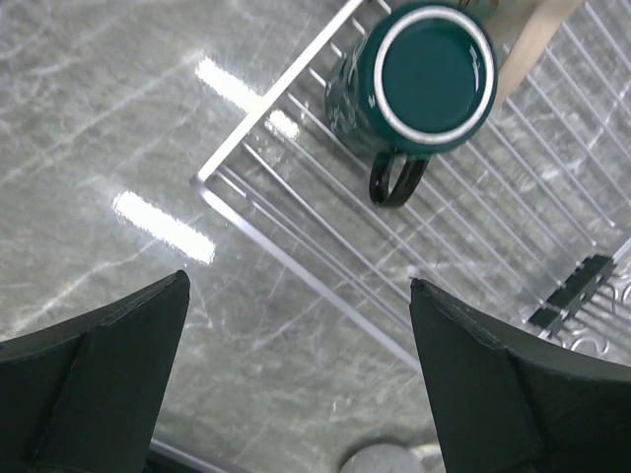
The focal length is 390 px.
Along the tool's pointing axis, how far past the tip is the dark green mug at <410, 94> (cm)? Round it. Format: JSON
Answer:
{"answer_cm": 11}
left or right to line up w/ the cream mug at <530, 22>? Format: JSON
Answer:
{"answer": "right"}
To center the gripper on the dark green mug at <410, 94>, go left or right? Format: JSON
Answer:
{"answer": "right"}
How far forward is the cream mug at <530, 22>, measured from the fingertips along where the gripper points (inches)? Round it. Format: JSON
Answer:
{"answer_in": 5}
